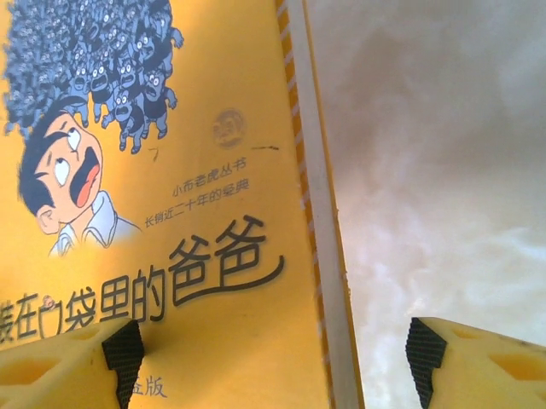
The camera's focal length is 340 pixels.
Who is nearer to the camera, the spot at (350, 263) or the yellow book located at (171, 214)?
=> yellow book located at (171, 214)
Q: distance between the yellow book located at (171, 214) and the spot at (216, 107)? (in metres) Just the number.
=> 0.030
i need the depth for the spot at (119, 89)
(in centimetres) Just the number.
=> 9.9
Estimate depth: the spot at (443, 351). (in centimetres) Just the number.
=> 7.5
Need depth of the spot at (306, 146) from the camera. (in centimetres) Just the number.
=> 7.3
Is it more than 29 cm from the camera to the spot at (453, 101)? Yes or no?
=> no
